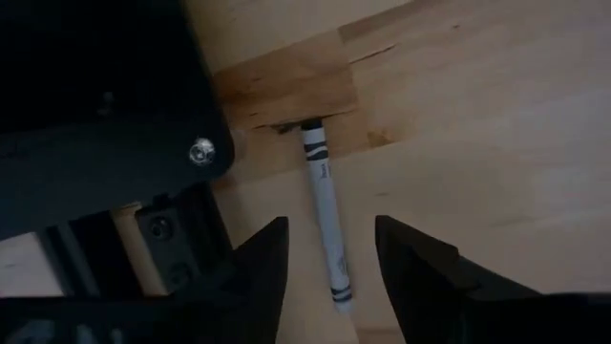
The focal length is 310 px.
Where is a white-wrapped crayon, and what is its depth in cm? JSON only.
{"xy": [325, 215], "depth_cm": 12.9}
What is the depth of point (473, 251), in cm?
12.6
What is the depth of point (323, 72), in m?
0.117
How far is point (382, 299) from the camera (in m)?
0.137
